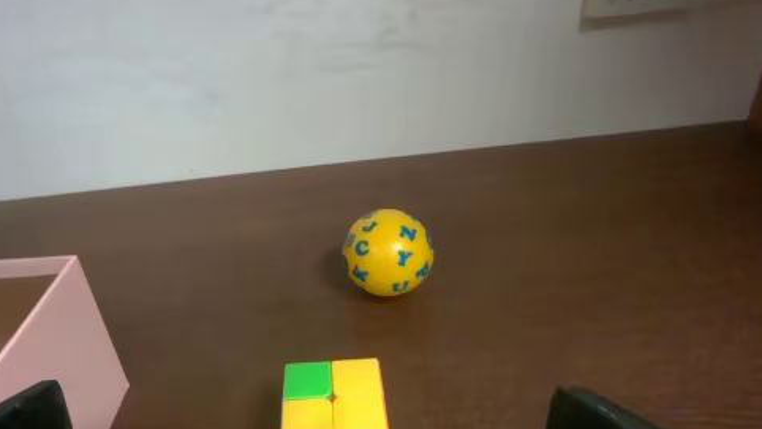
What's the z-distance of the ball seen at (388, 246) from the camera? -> The z-distance from the camera to the ball seen at (388, 246) is 356 millimetres.
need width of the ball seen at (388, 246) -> The ball seen at (388, 246) is roughly 63 millimetres across.
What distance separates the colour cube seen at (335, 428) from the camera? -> The picture puts the colour cube seen at (335, 428) at a depth of 233 millimetres.
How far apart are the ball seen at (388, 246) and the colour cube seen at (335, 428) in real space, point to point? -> Measured point to point, the ball seen at (388, 246) and the colour cube seen at (335, 428) are 150 millimetres apart.
